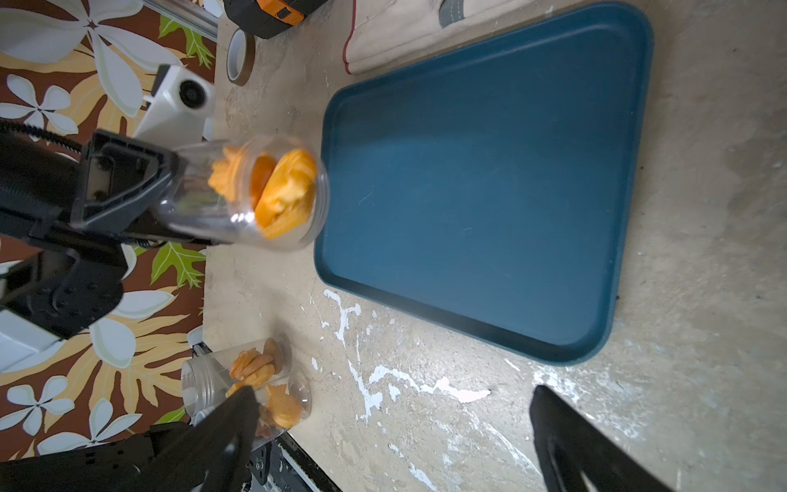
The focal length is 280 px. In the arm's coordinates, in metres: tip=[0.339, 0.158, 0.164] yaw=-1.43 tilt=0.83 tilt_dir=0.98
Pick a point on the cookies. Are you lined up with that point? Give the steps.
Cookies: pixel (285, 191)
Going straight down, the gripper lands at: (518, 326)
Error right in the image: about -0.081 m
Error up in the image: about 0.080 m
Image right, in the arm's axes = (cos(yaw), sin(yaw)) = (cos(-1.43), sin(-1.43)) = (0.140, -0.990)
Image up, in the arm's axes = (-sin(yaw), cos(yaw)) = (0.990, 0.140)
Move = error right * image right + error up * image up = -0.081 * (0.140, -0.990) + 0.080 * (0.990, 0.140) = (0.068, 0.091) m
New position = tip + move = (0.339, 0.158) + (0.068, 0.091) = (0.407, 0.249) m
Length of the move = sqrt(0.068^2 + 0.091^2) = 0.114 m
Lined up (within 0.02 m)? 0.114 >= 0.02, so no
